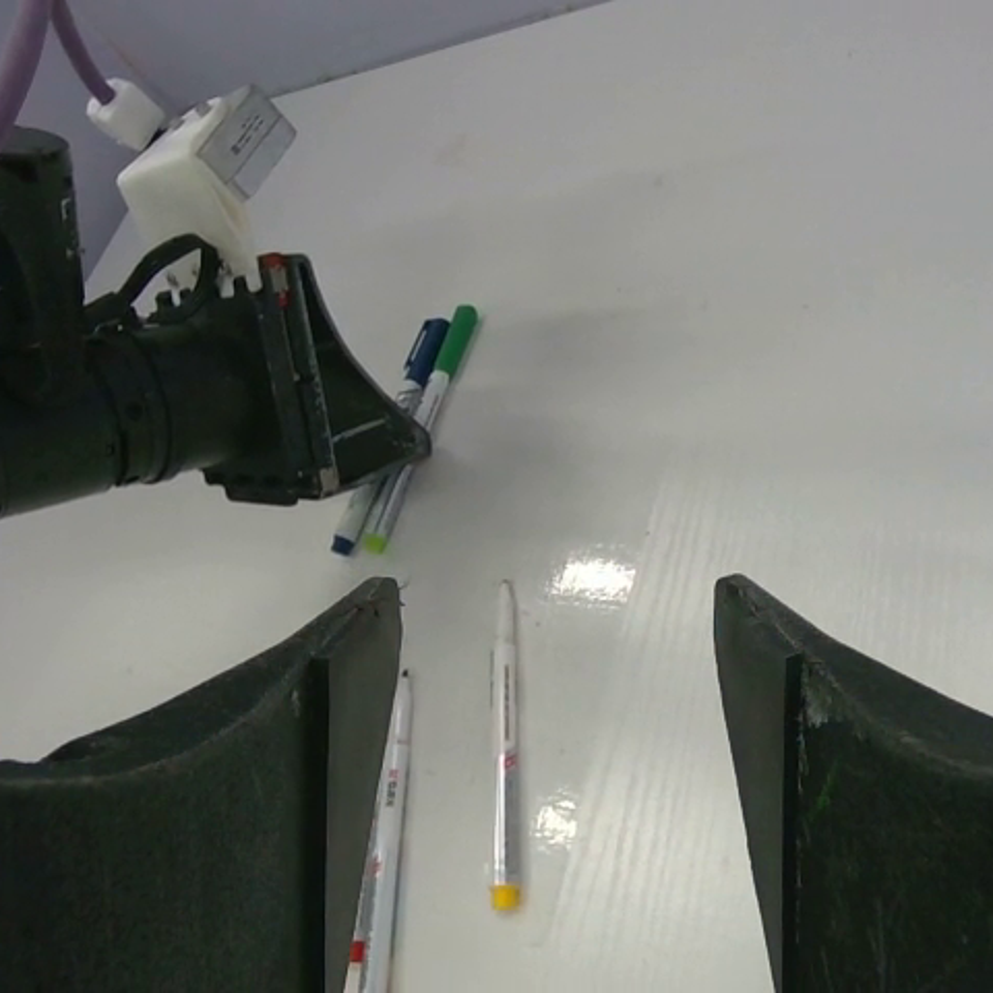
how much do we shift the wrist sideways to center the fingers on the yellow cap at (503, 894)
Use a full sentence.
I need to move sideways to line up with the yellow cap at (503, 894), and the move is 20 mm to the left.
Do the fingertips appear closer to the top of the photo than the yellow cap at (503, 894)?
Yes.
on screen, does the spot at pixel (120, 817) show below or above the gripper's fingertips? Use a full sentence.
In the 2D image, the spot at pixel (120, 817) is below the gripper's fingertips.
